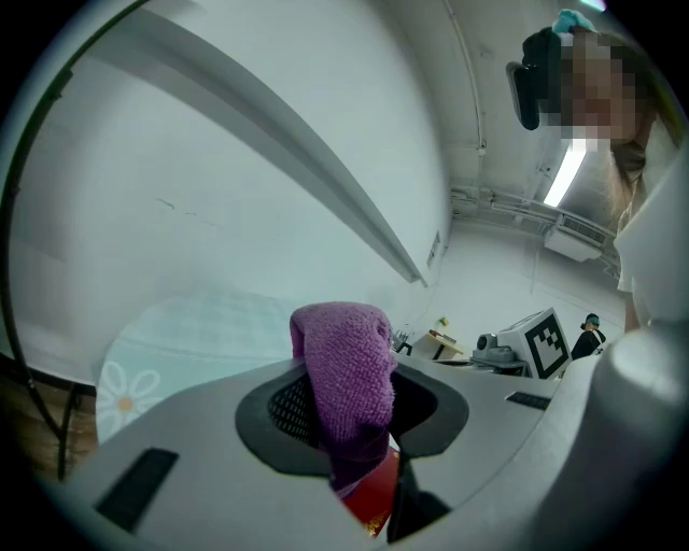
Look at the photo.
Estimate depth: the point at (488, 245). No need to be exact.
244 centimetres
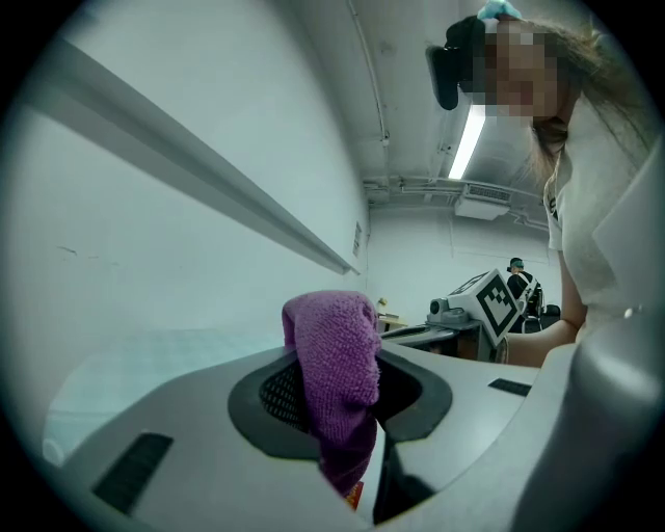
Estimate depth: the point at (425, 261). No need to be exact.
281 centimetres
